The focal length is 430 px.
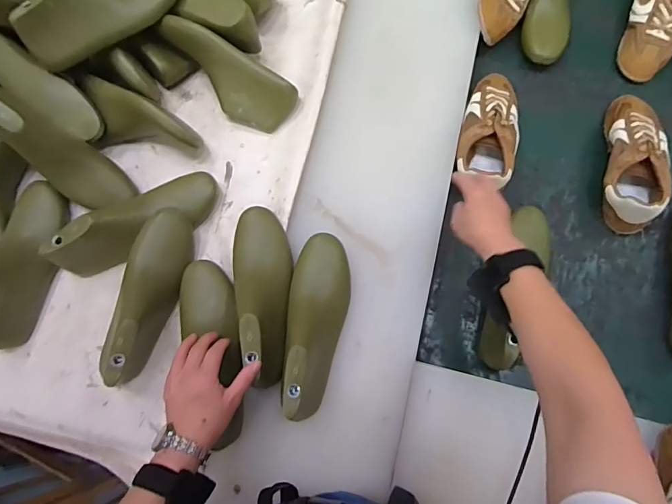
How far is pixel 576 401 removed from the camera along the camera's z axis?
13.67 inches

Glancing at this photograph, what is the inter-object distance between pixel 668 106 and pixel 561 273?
1.174 ft

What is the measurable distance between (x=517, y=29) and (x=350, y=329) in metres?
0.630

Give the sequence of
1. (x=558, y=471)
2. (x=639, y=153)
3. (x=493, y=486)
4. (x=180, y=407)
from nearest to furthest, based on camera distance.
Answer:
(x=558, y=471) < (x=180, y=407) < (x=493, y=486) < (x=639, y=153)

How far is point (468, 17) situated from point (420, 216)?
0.380m

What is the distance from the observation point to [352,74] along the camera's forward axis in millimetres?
729

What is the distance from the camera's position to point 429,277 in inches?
24.71

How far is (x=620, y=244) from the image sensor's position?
0.669 m

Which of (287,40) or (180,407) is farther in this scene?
(287,40)

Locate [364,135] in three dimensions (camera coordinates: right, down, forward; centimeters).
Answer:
(4.6, -19.0, 70.1)

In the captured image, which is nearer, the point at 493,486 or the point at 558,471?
the point at 558,471

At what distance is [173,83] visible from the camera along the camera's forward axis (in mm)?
735

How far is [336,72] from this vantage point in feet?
2.388

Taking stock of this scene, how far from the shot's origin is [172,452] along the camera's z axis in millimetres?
465

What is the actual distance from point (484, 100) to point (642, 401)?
1.662 ft

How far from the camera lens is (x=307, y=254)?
0.614 m

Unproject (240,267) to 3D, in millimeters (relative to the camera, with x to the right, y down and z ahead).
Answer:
(-132, 22, 603)

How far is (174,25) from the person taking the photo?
67.1 cm

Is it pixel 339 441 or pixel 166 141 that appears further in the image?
pixel 166 141

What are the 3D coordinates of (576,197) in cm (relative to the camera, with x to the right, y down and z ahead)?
(38.9, -8.8, 68.8)

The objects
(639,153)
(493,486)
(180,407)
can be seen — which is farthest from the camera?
(639,153)

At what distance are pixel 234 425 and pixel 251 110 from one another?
0.472 metres

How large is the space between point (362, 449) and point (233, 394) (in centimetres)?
19.3
